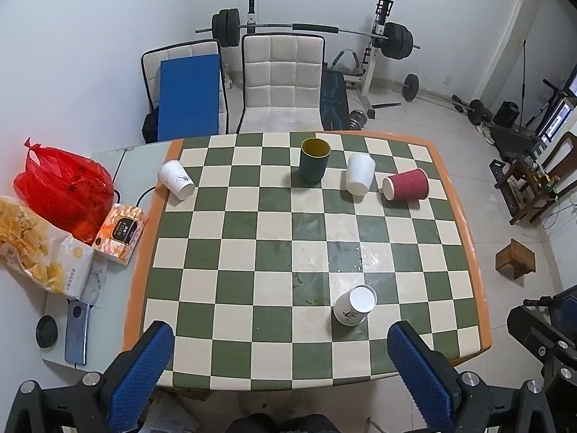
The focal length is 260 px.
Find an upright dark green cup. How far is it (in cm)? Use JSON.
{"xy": [313, 160], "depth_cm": 58.0}
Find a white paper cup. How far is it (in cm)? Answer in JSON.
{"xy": [353, 305], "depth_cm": 43.8}
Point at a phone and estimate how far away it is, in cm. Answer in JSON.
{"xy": [76, 332], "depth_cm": 45.6}
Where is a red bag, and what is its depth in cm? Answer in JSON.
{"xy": [62, 188], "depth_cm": 44.3}
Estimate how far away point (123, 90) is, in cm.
85.8
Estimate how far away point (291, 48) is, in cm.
99.8
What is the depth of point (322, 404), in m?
1.02
